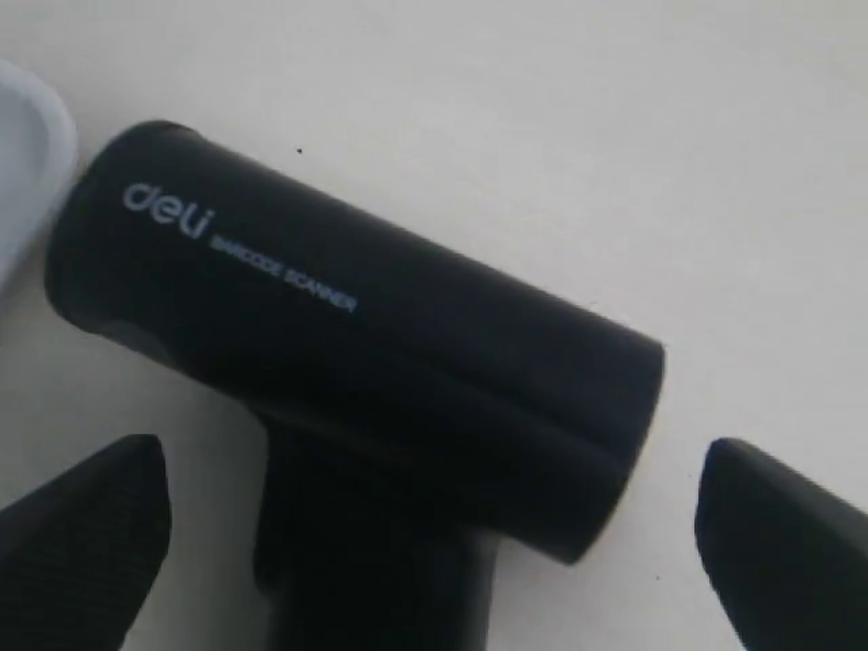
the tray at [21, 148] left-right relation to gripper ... left
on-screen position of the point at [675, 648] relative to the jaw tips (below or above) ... below
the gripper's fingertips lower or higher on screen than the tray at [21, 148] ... lower
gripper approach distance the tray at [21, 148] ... 4 inches
